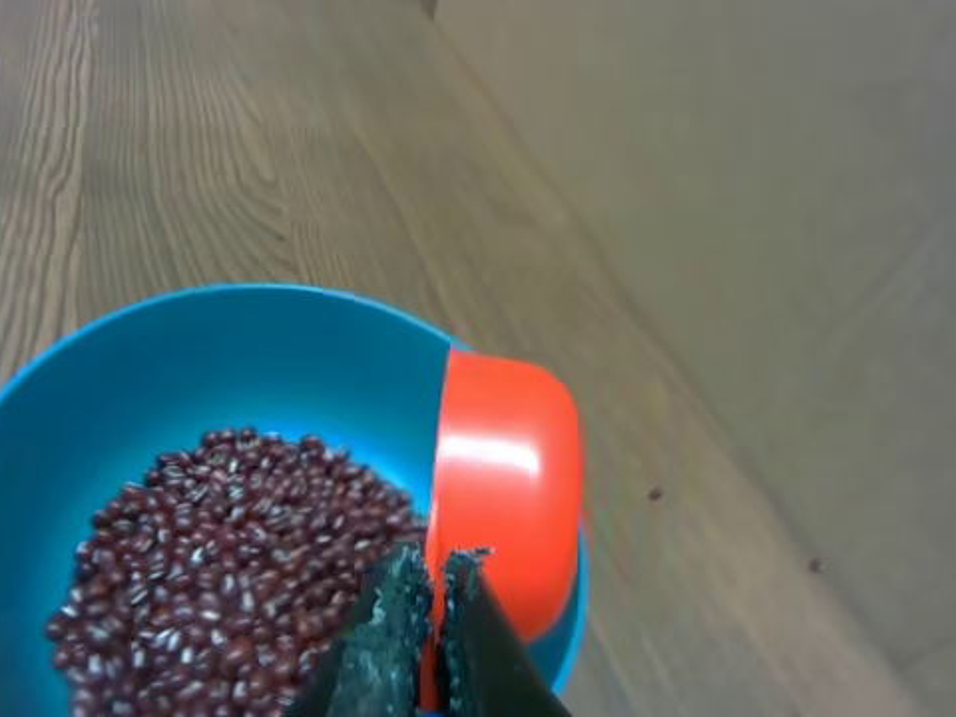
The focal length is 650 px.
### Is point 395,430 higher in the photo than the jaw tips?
Yes

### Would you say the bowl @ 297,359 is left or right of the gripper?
left

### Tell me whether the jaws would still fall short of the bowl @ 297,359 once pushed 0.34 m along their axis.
No

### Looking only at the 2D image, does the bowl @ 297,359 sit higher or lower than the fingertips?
Higher

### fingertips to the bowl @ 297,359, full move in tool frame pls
0.057 m left, then 0.032 m down, then 0.150 m forward

